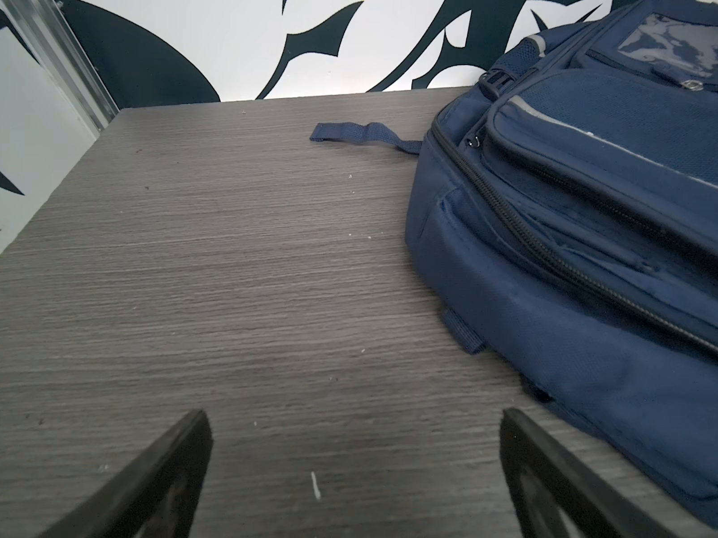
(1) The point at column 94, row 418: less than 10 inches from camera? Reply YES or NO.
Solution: YES
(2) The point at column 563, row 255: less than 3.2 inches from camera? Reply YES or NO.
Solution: NO
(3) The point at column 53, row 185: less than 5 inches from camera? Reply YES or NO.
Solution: NO
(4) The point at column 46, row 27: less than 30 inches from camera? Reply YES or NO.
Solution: YES
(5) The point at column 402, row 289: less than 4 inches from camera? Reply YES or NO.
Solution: NO
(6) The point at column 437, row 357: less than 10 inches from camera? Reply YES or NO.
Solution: YES
